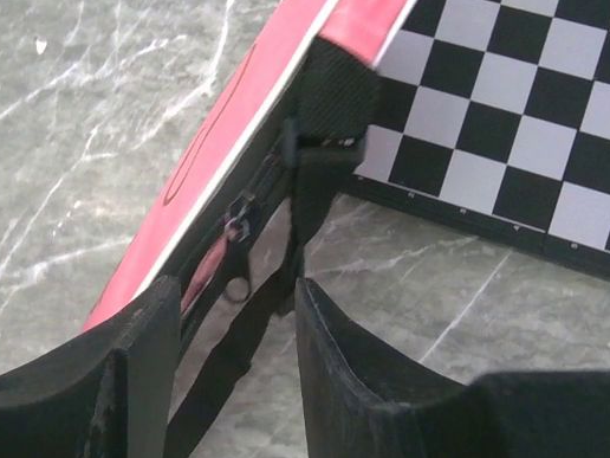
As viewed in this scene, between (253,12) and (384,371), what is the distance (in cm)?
36.9

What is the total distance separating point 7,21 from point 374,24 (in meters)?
0.389

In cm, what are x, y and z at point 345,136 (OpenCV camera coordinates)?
(1.1, -2.5, 14.2)

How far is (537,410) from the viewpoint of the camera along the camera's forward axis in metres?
0.033

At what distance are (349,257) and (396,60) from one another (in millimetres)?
142

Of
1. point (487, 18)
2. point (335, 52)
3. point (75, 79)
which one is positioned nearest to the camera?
point (335, 52)

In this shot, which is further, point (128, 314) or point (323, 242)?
point (323, 242)

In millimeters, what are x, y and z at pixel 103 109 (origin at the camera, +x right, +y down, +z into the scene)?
(-160, -95, 390)

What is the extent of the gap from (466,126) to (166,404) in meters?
0.299

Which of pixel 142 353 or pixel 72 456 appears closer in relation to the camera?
pixel 72 456

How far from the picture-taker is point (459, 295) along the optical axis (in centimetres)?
37.0

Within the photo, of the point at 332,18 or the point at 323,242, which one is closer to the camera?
the point at 332,18

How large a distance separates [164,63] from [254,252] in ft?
0.941

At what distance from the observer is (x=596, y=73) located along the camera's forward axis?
359 millimetres

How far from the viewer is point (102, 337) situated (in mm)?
93

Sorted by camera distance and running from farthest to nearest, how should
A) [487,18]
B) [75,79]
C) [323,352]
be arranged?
[75,79] > [487,18] > [323,352]

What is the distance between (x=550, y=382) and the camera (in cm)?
3.5

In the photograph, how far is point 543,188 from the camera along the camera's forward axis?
354 millimetres

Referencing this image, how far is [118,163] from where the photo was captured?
38.6 centimetres

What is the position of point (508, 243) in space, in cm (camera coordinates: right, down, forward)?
(13.3, 0.9, 35.2)

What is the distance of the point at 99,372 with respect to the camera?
0.077 meters

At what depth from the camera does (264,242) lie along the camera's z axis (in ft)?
0.522

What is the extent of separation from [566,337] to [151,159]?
0.321 metres
